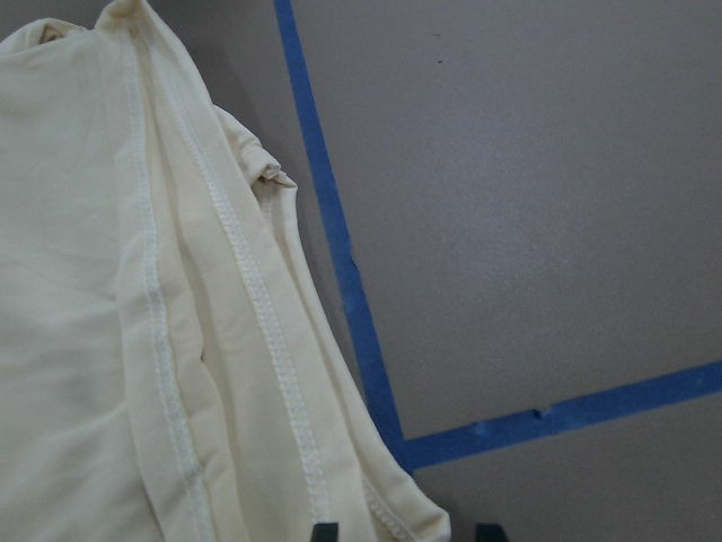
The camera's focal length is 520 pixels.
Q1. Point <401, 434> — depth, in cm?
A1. 18.4 cm

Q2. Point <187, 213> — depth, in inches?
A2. 9.6 in

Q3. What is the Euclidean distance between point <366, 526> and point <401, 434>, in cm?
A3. 3.2 cm

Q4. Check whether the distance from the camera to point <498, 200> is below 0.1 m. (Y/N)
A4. N

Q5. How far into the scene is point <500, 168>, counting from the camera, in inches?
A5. 9.2 in

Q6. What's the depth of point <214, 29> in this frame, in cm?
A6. 31.1 cm

